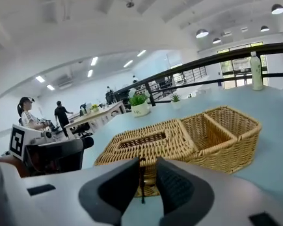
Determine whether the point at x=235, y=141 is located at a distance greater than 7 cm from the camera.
Yes

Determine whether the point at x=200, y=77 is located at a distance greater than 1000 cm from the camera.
No

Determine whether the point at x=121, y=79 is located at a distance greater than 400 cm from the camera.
Yes

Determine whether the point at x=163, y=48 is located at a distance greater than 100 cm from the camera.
Yes

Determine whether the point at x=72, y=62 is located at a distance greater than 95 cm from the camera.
Yes

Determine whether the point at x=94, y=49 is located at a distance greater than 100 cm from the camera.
Yes

